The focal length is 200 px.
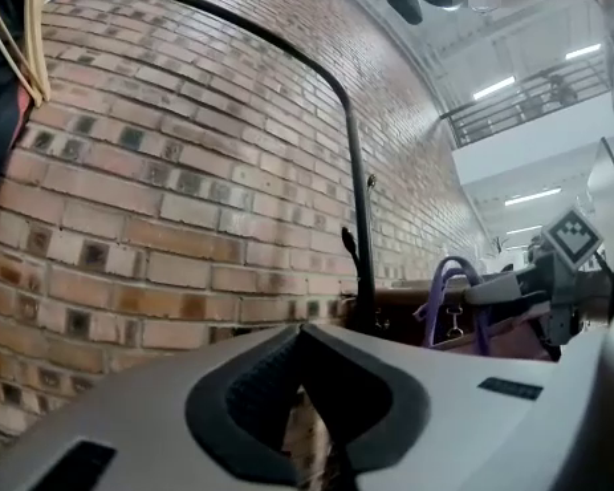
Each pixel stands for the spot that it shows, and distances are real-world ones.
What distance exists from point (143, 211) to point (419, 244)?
1.220 m

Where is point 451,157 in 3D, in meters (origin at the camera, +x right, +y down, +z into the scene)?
(2.332, -1.366, 2.637)

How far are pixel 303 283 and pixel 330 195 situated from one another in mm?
298

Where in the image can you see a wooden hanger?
(4, 7)

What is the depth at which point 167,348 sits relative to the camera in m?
0.312

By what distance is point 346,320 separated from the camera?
61.0cm

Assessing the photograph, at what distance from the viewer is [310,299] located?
0.535 metres

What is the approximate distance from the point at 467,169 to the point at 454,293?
351.5cm

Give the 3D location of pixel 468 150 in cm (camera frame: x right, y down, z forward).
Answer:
(273.0, -152.6, 261.6)

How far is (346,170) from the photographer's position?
0.714 m

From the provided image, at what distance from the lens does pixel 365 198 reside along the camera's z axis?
344 mm

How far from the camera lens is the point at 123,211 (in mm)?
288

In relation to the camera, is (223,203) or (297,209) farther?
(297,209)

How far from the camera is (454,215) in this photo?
1872 millimetres

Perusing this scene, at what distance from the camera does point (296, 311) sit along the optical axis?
50.1 centimetres

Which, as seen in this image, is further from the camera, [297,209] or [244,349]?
[297,209]

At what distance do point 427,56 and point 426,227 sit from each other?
4987mm

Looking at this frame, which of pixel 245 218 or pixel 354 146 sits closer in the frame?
pixel 354 146
